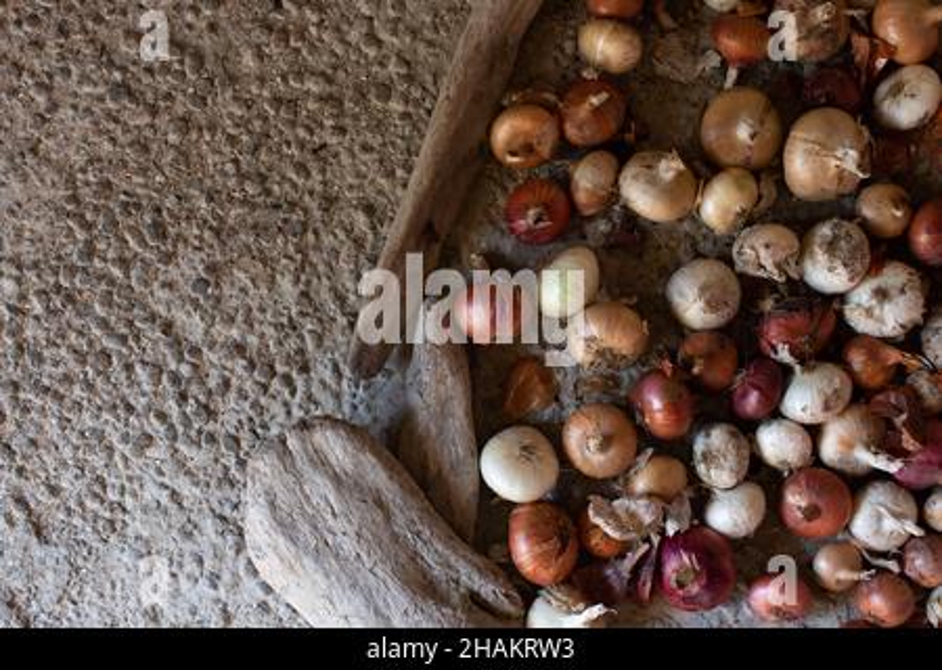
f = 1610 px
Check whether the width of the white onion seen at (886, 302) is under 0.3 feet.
Yes
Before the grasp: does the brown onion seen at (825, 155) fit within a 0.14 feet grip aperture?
No
